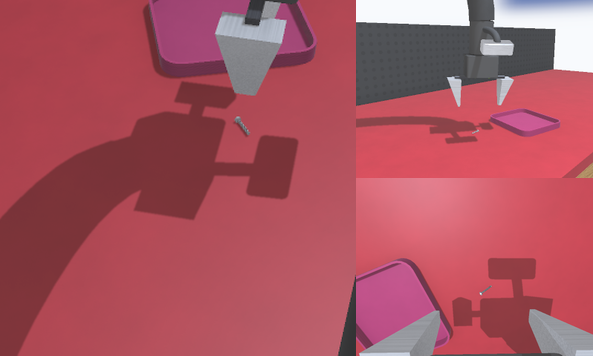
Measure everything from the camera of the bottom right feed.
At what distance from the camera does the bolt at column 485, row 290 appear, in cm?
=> 22.4 centimetres
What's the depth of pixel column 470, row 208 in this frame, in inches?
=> 7.5 inches
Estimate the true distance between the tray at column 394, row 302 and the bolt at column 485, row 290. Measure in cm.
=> 14.7 centimetres
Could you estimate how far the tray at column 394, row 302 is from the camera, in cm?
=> 22.5 centimetres
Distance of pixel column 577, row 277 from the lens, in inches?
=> 9.0 inches
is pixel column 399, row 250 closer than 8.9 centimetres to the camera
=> No
